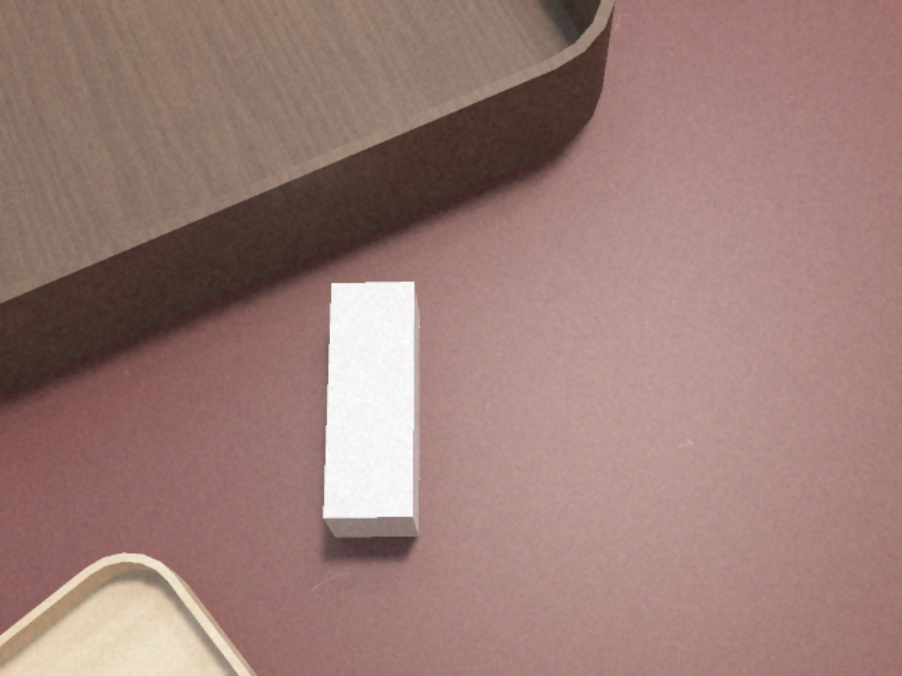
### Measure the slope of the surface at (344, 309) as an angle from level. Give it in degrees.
0 deg

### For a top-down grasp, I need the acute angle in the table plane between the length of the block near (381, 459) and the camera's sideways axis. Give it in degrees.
90 deg

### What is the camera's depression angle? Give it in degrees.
68 deg

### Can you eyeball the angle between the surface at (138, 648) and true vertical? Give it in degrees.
90 deg

